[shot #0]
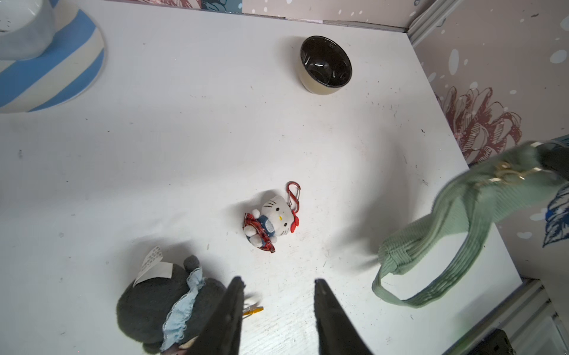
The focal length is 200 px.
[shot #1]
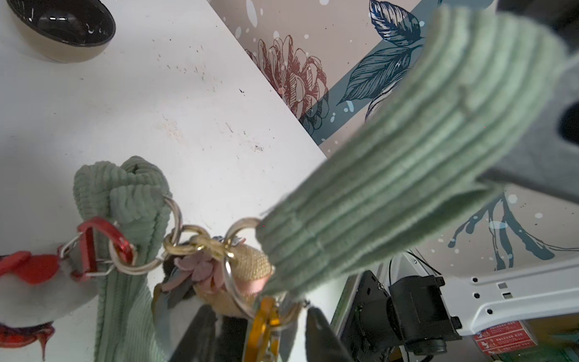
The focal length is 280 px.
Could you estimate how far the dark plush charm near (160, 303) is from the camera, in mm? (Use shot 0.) 198 millimeters, roughly.
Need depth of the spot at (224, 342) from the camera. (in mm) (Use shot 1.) Its depth is about 128 millimeters.
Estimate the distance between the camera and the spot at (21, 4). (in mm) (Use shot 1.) Roughly 284 millimeters.
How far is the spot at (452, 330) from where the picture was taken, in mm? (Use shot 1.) It's 381 millimeters away.
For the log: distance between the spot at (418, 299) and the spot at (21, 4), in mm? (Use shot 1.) Around 611 millimeters, point to point.
